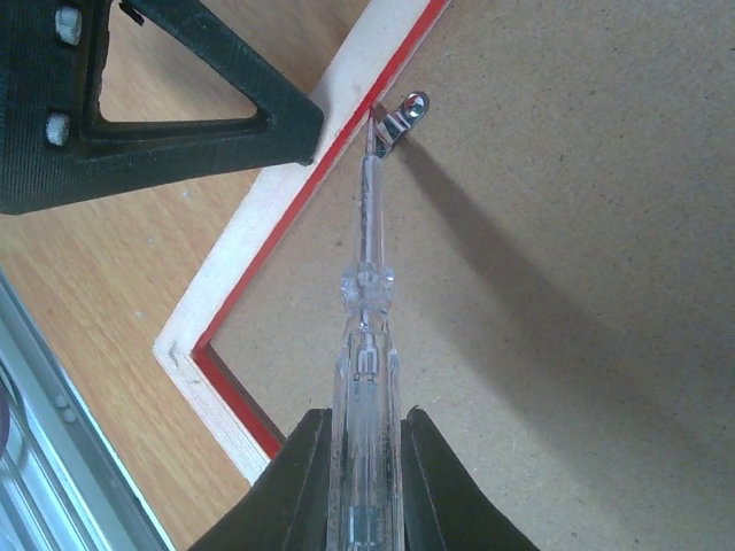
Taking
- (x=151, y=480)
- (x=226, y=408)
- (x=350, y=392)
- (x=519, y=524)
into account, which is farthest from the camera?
(x=151, y=480)

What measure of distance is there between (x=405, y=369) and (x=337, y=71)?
0.295 feet

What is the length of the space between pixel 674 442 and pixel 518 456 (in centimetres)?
3.8

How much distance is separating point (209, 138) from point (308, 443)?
0.081 m

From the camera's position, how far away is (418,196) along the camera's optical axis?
13.1 centimetres

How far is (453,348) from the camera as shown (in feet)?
0.426

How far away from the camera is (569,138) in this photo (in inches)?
4.42

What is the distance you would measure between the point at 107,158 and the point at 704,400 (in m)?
0.149

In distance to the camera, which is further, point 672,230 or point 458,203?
point 458,203

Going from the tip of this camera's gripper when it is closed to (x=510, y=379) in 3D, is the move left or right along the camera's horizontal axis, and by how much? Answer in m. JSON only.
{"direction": "right", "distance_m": 0.039}

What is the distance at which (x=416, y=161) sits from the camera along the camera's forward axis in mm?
131

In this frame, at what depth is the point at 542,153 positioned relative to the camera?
4.54 inches

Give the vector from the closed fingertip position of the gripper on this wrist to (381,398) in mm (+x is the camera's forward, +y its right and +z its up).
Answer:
(-11, 3, 10)

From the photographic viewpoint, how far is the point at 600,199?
11.0 centimetres

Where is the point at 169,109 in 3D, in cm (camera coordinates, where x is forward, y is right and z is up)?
(18.6, -8.1, 6.7)

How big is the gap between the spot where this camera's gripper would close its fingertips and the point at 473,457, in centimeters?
5.0

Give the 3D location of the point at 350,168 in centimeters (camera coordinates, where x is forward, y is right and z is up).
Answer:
(14.0, -0.4, 3.2)

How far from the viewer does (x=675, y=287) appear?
4.13 inches

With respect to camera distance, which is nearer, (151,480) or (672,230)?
(672,230)

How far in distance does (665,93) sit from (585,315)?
0.055m

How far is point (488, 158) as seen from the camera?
121mm

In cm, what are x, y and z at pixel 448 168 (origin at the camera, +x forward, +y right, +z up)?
(12.7, 2.4, 2.9)

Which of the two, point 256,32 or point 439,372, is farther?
point 256,32

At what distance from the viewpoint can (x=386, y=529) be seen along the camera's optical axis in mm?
76

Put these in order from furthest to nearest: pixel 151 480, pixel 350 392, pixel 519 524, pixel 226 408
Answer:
pixel 151 480 > pixel 226 408 > pixel 519 524 > pixel 350 392

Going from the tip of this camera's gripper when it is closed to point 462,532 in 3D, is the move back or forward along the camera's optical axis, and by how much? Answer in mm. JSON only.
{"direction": "back", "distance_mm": 44}

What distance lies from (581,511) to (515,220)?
0.079 meters
